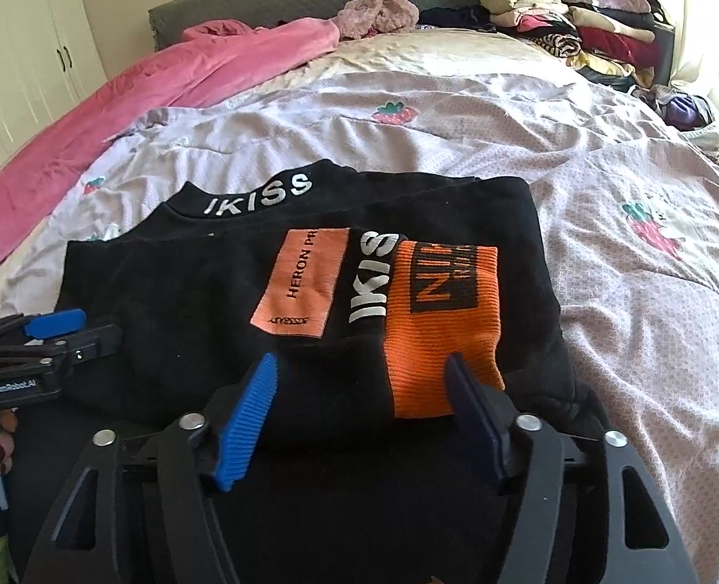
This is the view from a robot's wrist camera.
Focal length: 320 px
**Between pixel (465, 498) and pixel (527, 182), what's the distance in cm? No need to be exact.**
23 centimetres or so.

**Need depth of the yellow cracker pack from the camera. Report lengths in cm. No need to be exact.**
The camera can't see the yellow cracker pack from here.

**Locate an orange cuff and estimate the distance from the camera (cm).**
(442, 321), 13 centimetres

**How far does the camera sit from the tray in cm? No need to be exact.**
The camera can't see the tray from here.

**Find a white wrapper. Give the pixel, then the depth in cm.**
This image doesn't seem to have a white wrapper in it.

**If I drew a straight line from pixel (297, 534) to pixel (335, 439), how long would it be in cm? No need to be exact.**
It's about 4 centimetres.

